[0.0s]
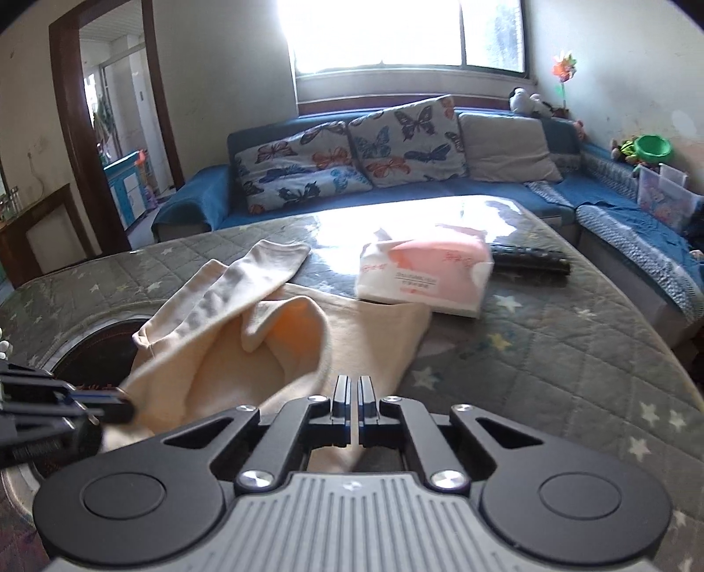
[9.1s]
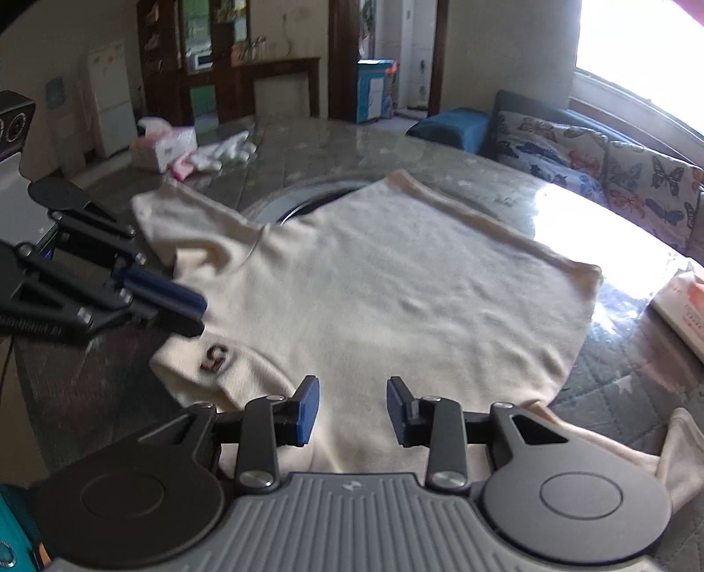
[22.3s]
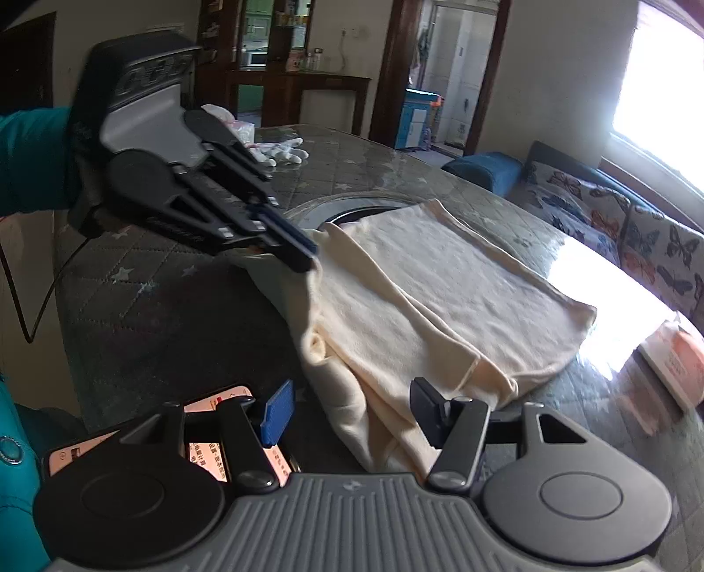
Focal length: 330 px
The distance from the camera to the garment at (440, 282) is 32.5 centimetres.
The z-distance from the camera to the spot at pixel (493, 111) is 166.5 centimetres.
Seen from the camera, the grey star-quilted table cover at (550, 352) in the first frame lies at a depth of 24.7 centimetres.
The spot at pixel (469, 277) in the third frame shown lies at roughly 34.0 centimetres from the camera.
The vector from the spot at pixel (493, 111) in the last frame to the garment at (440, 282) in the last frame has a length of 196.6 centimetres.
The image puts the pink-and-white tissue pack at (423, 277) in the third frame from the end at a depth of 28.9 centimetres.
